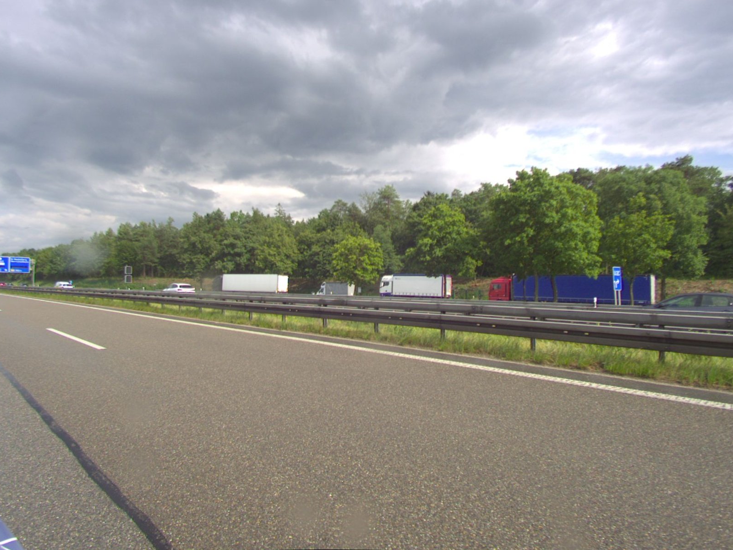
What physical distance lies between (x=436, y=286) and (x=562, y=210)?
25499 millimetres

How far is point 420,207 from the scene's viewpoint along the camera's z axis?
79.0 meters

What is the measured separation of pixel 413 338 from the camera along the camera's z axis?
399 inches

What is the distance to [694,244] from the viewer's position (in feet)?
164

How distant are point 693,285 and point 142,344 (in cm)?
6560

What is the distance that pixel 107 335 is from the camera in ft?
40.4

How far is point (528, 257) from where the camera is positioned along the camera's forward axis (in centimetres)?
3668

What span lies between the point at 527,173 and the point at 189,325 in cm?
3082

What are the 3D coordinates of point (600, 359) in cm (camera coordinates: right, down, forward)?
(371, 130, 760)

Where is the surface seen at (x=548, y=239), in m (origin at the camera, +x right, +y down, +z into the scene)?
(13.97, -2.62, 36.46)

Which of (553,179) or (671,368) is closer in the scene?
(671,368)

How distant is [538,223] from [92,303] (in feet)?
108

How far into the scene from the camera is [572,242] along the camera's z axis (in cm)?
3446

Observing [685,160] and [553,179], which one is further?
[685,160]

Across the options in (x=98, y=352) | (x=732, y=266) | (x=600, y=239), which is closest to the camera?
(x=98, y=352)

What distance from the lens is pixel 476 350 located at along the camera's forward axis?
888 cm

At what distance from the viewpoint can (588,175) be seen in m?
81.4

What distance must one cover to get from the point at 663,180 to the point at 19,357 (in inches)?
2480

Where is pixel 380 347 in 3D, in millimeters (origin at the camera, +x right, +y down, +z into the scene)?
(300, 1624, 10540)

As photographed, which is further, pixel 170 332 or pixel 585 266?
pixel 585 266

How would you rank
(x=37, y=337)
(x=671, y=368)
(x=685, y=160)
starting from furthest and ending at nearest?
(x=685, y=160) > (x=37, y=337) > (x=671, y=368)

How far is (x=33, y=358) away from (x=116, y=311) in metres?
16.0

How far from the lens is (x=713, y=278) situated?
62.6m
